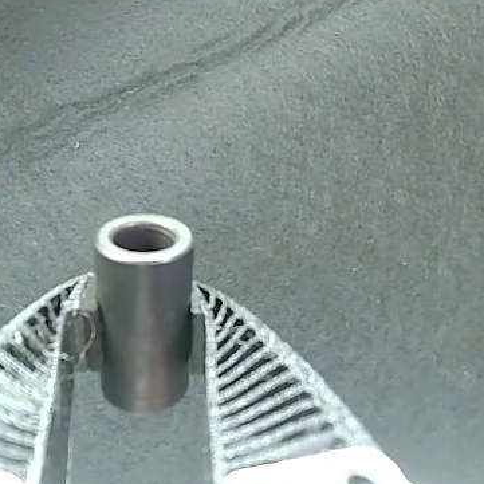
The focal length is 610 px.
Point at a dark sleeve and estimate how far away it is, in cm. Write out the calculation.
Pixel: (144, 330)
Edge pixels: (144, 213), (144, 412)
Size in pixels = 412 - 213 = 199 px
Physical size ≈ 4.1 cm
Distance from the camera = focal length · physical size / size in pixels = 610 · 4.1 / 199 = 12.6 cm
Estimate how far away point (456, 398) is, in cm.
20.7
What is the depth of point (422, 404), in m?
0.20
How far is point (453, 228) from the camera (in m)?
0.25
